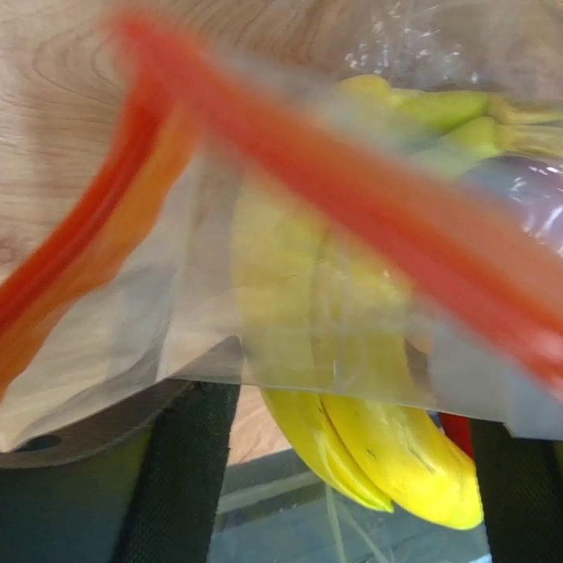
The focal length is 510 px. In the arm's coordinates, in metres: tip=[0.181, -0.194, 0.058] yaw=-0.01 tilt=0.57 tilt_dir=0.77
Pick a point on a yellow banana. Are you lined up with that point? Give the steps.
Yellow banana: pixel (399, 451)
Going straight down, the gripper lands at: (292, 275)
Gap right in the picture ≈ 0.007 m
Gap up in the picture ≈ -0.026 m
Picture right, in the arm's axes = (cos(yaw), sin(yaw)) = (cos(-0.01), sin(-0.01)) = (1.000, -0.010)
Picture up, in the arm's axes = (-sin(yaw), cos(yaw)) = (0.010, 1.000)
Move = gap right × picture right + gap up × picture up = 0.007 × (1.000, -0.010) + (-0.026) × (0.010, 1.000) = (0.007, -0.026) m
Goal = tip + move = (0.181, -0.194) + (0.007, -0.026) = (0.188, -0.220) m
Length of the move = √(0.007² + (-0.026)²) = 0.027 m
Lined up (within 0.02 m)? 0.027 ≥ 0.02, so no
